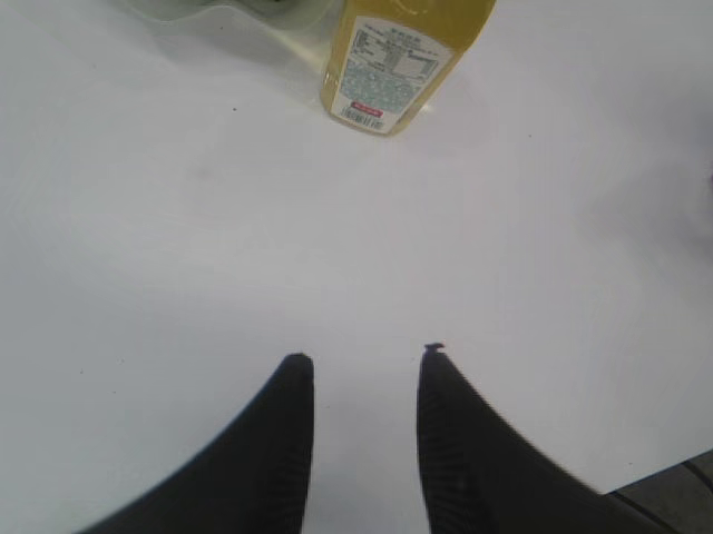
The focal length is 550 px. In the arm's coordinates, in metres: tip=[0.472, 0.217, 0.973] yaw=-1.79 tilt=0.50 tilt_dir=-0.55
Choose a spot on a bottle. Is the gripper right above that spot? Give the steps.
Bottle: at (396, 56)
Spot straight below the gripper: (300, 338)
Error right in the picture ~ 0.032 m
Error up in the picture ~ 0.128 m
Picture right, in the arm's axes = (cos(yaw), sin(yaw)) = (cos(-1.79), sin(-1.79)) = (-0.217, -0.976)
Picture up, in the arm's axes = (-sin(yaw), cos(yaw)) = (0.976, -0.217)
Move = error right * picture right + error up * picture up = 0.032 * (-0.217, -0.976) + 0.128 * (0.976, -0.217) = (0.118, -0.059) m
New position = tip + move = (0.472, 0.217) + (0.118, -0.059) = (0.590, 0.158) m
Length of the move = sqrt(0.118**2 + (-0.059)**2) = 0.132 m
Lined up (within 0.02 m)? 0.132 >= 0.02, so no
